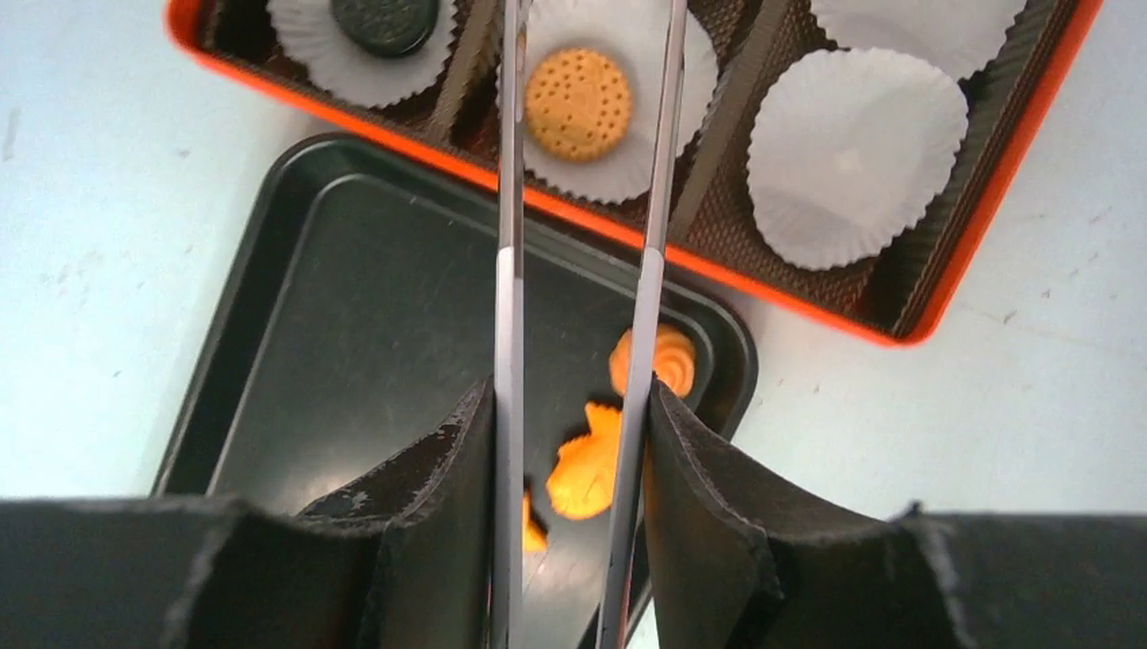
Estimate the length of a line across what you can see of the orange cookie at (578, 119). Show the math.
Physical size ≈ 4.9 cm
Edges: (578, 47), (578, 162)
Size in the image = 162 - 47 = 115 px
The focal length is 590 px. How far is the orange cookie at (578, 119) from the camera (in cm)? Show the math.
Distance from the camera = focal length * physical size / size in the image = 590 * 4.9 / 115 = 25.1 cm
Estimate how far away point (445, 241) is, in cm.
28.2
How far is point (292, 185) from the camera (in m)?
0.265
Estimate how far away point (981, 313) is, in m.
0.282
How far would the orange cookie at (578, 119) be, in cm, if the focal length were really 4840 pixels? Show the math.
Distance from the camera = focal length * physical size / size in the image = 4840 * 4.9 / 115 = 206.2 cm
